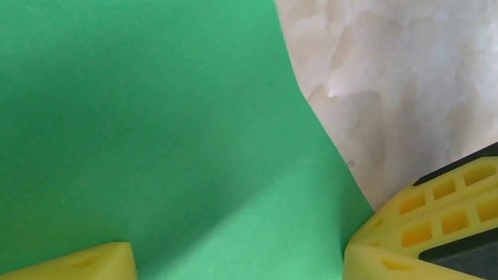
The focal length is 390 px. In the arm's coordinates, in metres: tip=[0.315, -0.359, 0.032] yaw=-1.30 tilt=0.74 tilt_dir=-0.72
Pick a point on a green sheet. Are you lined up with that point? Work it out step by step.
Green sheet: pixel (112, 97)
Spot straight below the gripper: (201, 240)
Gap right in the picture ≈ -0.024 m
Gap up in the picture ≈ 0.039 m
Picture right, in the arm's axes = (cos(yaw), sin(yaw)) = (cos(-1.30), sin(-1.30)) = (0.267, -0.964)
Picture up, in the arm's axes = (-sin(yaw), cos(yaw)) = (0.964, 0.267)
Move = gap right × picture right + gap up × picture up = -0.024 × (0.267, -0.964) + 0.039 × (0.964, 0.267) = (0.031, 0.034) m
New position = tip + move = (0.315, -0.359) + (0.031, 0.034) = (0.346, -0.325) m
Distance to move = √(0.031² + 0.034²) = 0.046 m
Lined up (within 0.02 m)? 0.046 ≥ 0.02, so no
